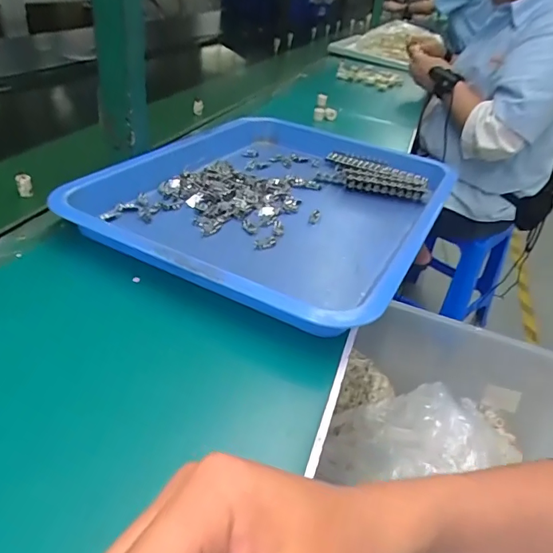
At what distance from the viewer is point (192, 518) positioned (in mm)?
152

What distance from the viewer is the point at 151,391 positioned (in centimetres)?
36.9

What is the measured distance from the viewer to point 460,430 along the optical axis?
80.6cm

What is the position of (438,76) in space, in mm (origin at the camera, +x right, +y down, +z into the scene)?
(402, -495, 1130)

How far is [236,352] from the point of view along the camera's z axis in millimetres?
378

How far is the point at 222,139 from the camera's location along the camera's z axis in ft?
2.243

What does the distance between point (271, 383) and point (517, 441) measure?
2.827 feet

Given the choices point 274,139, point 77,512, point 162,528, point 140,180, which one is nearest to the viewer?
point 162,528

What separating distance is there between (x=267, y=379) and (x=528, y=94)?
0.900 m

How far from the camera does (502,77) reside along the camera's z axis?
0.982m

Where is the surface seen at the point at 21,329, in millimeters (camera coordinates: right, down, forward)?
(-203, 42, 364)

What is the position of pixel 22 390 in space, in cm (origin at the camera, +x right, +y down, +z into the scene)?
(-19.1, 8.5, 34.3)

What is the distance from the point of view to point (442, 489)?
232mm

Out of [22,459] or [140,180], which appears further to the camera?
[140,180]

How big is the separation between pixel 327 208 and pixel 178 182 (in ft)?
0.612

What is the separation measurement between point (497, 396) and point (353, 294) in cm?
74.8

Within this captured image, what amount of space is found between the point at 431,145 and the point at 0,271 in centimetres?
114.4

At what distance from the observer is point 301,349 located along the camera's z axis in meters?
0.374

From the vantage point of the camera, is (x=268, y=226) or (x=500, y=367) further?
(x=500, y=367)

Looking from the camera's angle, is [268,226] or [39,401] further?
[268,226]

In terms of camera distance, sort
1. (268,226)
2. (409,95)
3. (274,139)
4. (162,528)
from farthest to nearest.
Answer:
(409,95) > (274,139) > (268,226) > (162,528)

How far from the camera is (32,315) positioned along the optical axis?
1.232 ft

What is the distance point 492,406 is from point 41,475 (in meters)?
0.954
